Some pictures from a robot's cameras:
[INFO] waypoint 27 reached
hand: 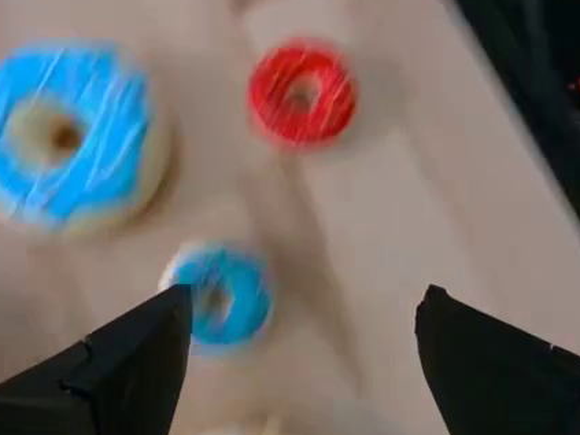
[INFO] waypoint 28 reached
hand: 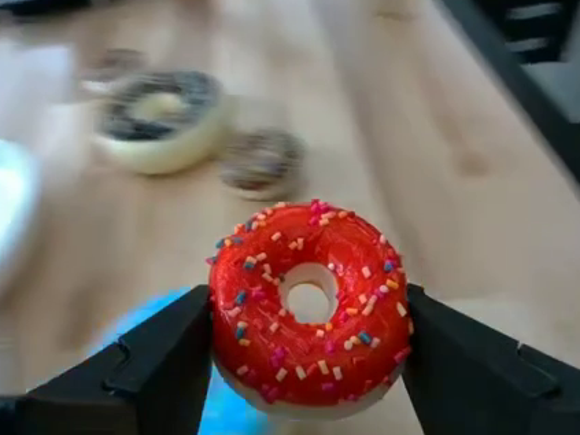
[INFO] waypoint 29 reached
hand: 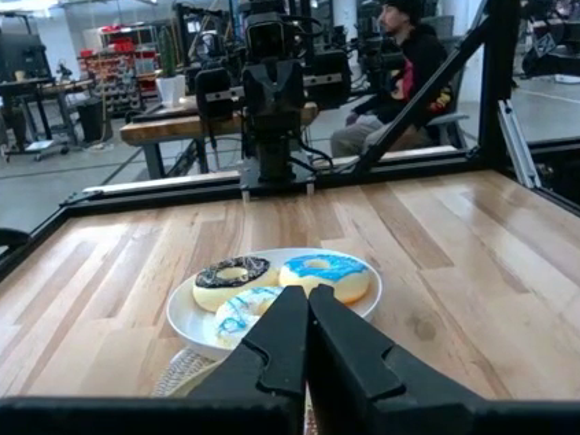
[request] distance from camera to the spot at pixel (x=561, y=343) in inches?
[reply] 13.7 inches
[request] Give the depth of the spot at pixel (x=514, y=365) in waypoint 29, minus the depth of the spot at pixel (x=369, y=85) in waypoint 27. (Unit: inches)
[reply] 4.3 inches
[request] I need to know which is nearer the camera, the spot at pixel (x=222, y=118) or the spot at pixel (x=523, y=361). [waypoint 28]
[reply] the spot at pixel (x=523, y=361)
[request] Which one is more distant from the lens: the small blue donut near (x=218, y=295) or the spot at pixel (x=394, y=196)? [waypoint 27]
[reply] the spot at pixel (x=394, y=196)
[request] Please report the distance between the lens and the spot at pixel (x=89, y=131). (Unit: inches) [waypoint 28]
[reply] 13.1 inches
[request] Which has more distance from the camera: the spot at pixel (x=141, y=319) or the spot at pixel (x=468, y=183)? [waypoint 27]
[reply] the spot at pixel (x=468, y=183)
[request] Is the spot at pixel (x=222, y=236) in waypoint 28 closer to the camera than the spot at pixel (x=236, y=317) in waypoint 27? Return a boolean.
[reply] false
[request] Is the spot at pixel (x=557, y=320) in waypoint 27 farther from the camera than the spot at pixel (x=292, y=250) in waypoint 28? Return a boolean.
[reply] true
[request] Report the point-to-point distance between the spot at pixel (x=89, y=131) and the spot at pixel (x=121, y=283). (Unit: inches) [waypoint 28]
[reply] 6.1 inches
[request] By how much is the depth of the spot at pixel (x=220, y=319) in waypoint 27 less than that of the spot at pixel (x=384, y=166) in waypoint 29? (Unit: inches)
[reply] 23.7 inches
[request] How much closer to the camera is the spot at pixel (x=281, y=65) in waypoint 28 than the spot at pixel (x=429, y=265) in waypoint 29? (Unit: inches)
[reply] 4.7 inches
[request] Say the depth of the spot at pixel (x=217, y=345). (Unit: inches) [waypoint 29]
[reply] 13.3 inches
